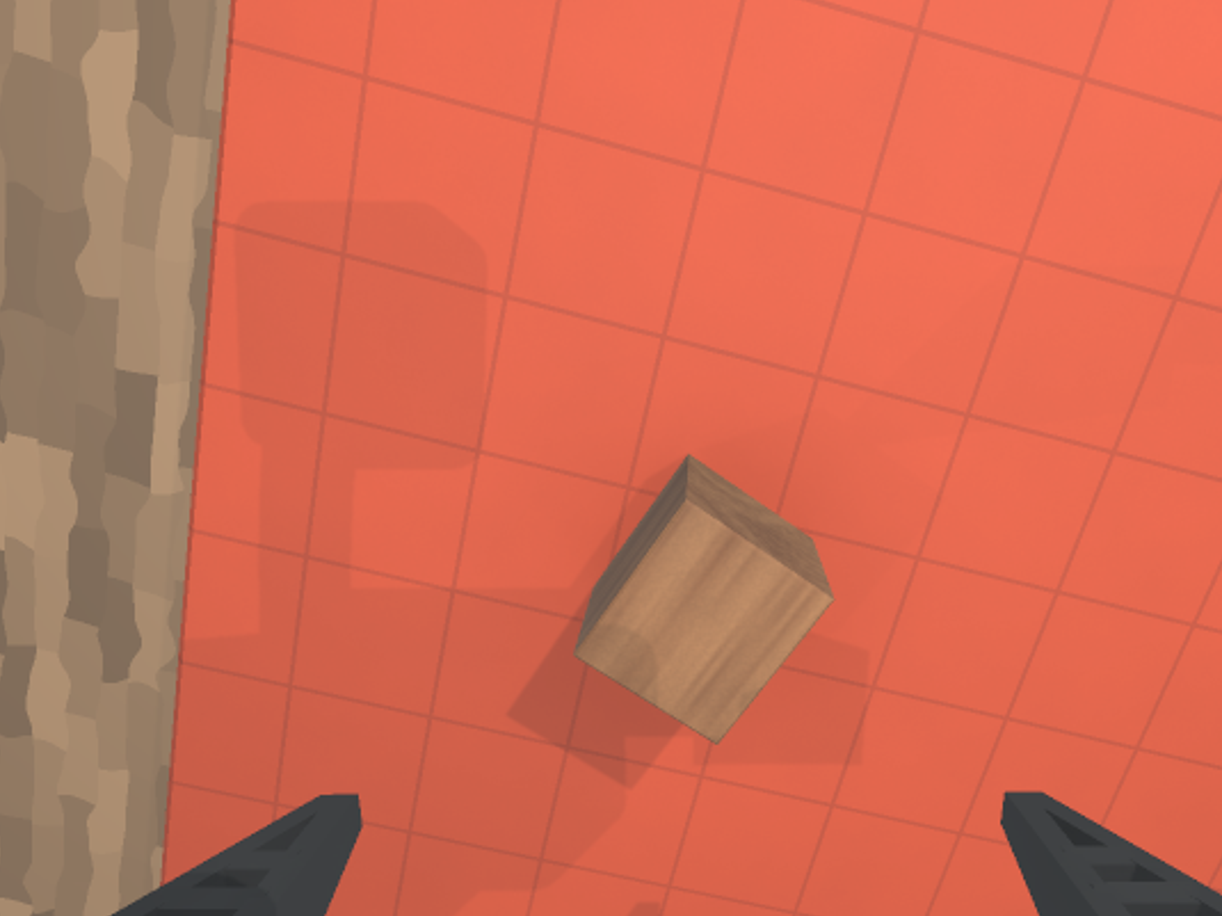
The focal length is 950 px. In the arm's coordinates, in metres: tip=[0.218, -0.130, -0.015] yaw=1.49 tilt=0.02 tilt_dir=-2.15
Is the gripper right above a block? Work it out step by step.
Block: pixel (704, 601)
Going straight down, the gripper lands at: (688, 616)
Gap right in the image ≈ 0.003 m
Gap up in the image ≈ 0.003 m
Image right, in the arm's axes = (cos(yaw), sin(yaw)) = (cos(1.49), sin(1.49)) = (0.081, 0.997)
Image up, in the arm's axes = (-sin(yaw), cos(yaw)) = (-0.997, 0.081)
Move = gap right × image right + gap up × image up = 0.003 × (0.081, 0.997) + 0.003 × (-0.997, 0.081) = (-0.003, 0.003) m
Goal = tip + move = (0.218, -0.130) + (-0.003, 0.003) = (0.215, -0.127) m
Distance to move = √((-0.003)² + 0.003²) = 0.004 m
Lined up (within 0.02 m)? 0.004 < 0.02, so yes
